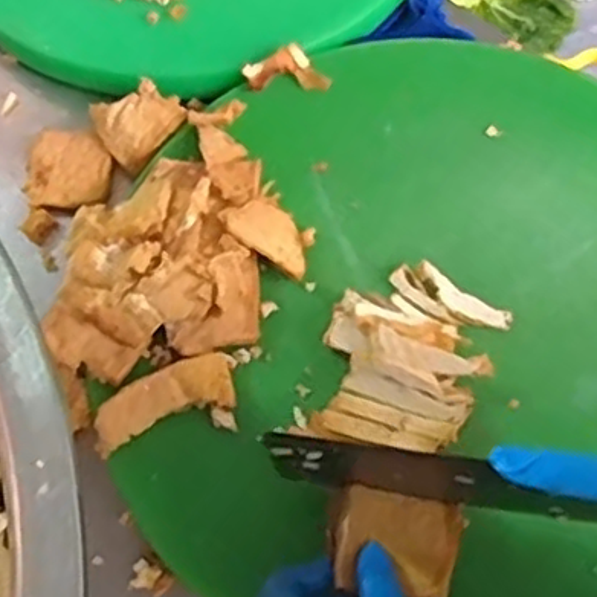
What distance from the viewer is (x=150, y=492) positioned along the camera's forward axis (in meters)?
0.506

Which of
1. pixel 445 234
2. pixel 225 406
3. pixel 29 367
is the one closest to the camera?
pixel 29 367

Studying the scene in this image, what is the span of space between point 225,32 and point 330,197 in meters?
0.156

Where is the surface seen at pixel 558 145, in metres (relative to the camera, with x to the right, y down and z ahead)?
(0.172, -0.102, 0.596)

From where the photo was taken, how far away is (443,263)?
569 millimetres

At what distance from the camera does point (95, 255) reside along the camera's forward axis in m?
0.543

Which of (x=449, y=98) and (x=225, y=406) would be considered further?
(x=449, y=98)

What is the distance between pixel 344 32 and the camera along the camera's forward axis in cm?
65.7

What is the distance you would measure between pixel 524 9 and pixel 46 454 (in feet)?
5.273

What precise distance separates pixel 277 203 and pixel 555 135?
193 mm

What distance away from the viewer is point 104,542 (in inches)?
20.40

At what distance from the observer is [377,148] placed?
1.969 feet

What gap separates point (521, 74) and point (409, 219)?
0.452 feet

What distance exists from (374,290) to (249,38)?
0.711 ft

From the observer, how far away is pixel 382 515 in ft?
1.563

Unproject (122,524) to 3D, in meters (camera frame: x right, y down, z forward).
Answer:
(-0.102, 0.129, 0.522)

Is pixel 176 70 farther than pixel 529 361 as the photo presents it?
Yes

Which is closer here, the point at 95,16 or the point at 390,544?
the point at 390,544

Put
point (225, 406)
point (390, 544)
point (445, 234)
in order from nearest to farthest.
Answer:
point (390, 544) → point (225, 406) → point (445, 234)

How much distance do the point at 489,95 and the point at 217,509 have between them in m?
0.328

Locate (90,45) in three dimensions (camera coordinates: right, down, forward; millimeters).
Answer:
(-149, -181, 620)

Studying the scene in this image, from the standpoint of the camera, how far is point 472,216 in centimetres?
58.3

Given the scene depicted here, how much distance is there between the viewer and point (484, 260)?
57.0 cm
